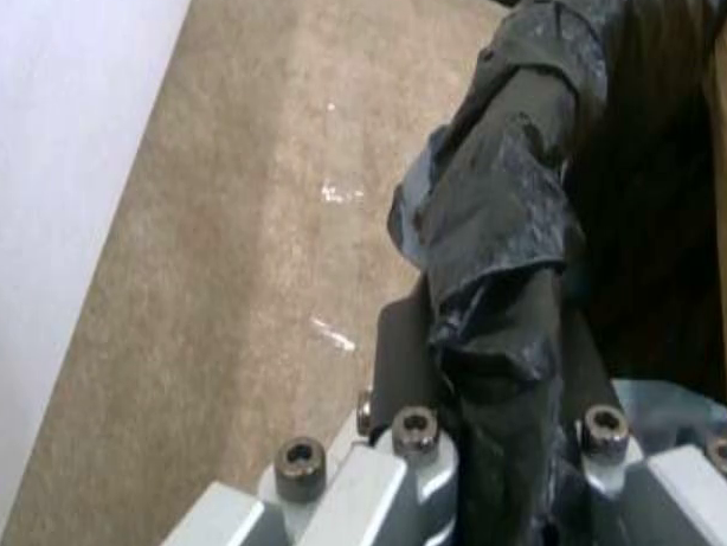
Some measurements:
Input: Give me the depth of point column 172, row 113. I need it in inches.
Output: In this image, the depth of point column 172, row 113 is roughly 26.1 in.
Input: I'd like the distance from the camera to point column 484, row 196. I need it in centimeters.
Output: Point column 484, row 196 is at a depth of 10.5 cm.
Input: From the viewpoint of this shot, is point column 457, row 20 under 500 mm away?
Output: No.
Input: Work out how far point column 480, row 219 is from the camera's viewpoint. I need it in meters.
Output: Point column 480, row 219 appears at a camera distance of 0.103 m.
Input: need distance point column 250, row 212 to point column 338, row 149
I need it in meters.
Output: A string stretched from point column 250, row 212 to point column 338, row 149 would measure 0.142 m.
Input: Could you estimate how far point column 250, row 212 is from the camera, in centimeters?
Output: Point column 250, row 212 has a depth from the camera of 62.7 cm.
